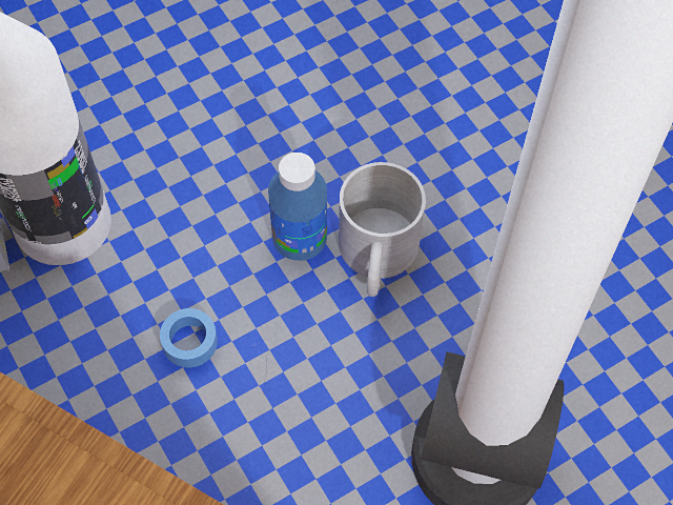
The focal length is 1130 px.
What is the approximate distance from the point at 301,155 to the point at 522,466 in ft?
1.03

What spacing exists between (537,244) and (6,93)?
0.42 metres

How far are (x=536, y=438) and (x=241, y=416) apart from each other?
271mm

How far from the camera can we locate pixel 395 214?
105.9cm

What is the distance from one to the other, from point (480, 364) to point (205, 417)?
310mm

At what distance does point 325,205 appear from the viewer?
0.98 meters

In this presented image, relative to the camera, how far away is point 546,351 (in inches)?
27.43

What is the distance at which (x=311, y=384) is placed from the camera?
983 mm

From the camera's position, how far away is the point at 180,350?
97.7cm

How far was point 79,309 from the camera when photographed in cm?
101.5

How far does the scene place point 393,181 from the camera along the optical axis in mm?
1015

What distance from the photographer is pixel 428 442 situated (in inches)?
33.00

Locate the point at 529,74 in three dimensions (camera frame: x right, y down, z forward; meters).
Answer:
(0.195, -0.180, 1.140)

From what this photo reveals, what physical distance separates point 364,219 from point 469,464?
0.29m

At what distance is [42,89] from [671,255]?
579 millimetres

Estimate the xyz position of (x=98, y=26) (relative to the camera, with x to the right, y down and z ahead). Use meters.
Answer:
(-0.243, -0.230, 1.163)

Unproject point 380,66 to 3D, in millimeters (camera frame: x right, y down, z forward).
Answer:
(44, -187, 1143)

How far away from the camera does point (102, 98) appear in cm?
112.1
